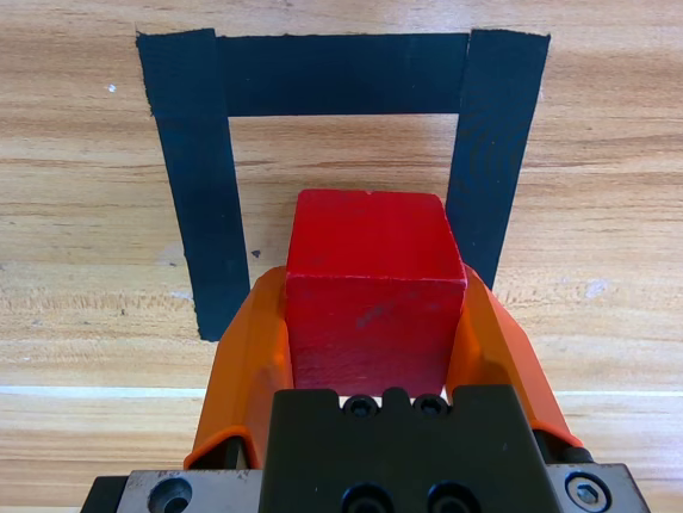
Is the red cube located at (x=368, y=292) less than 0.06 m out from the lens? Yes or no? No.
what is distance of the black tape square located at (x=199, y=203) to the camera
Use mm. 141 mm, roughly.
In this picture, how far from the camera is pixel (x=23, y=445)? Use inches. About 8.2 in from the camera.
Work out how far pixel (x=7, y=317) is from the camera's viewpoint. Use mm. I'd say 167 mm.
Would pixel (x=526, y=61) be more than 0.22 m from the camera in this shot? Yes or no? No.
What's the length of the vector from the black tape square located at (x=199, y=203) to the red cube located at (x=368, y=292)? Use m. Estimated: 0.066 m.
